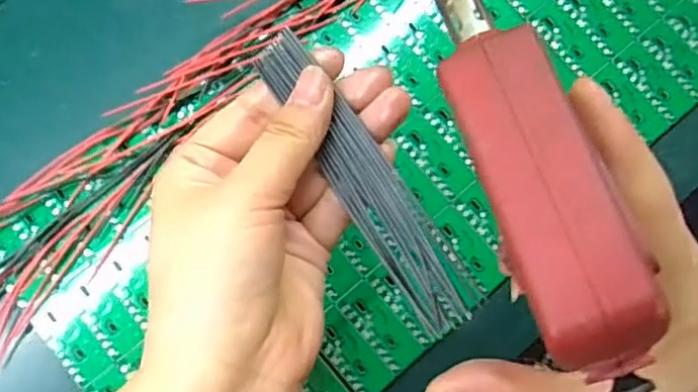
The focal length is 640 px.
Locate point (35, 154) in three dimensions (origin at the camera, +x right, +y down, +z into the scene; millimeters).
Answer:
(-169, -23, 344)

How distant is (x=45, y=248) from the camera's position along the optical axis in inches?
12.75

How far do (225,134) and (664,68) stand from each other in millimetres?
254

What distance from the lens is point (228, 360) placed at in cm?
18.4

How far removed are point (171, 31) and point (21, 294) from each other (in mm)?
160

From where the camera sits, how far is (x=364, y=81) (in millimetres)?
220

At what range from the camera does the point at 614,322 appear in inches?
5.57

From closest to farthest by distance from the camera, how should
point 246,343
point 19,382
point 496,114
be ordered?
1. point 496,114
2. point 246,343
3. point 19,382

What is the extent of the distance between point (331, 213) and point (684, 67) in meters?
0.237

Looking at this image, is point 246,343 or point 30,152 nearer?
point 246,343

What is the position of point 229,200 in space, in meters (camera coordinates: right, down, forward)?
(-0.037, 0.001, 0.199)

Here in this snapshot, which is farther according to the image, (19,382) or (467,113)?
(19,382)

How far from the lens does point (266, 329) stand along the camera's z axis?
0.194 metres

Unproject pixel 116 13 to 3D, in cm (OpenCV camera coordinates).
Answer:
(-12.9, -10.2, 35.3)

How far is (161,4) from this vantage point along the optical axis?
0.357 metres

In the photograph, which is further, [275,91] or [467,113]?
[275,91]

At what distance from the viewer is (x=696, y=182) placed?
35.4cm

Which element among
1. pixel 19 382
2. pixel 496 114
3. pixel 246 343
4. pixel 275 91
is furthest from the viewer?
pixel 19 382

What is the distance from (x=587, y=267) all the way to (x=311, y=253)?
4.58 inches

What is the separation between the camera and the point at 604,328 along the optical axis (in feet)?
0.468

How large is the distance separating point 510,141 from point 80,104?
0.889 feet

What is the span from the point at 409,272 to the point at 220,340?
0.234ft

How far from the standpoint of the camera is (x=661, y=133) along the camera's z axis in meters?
0.346
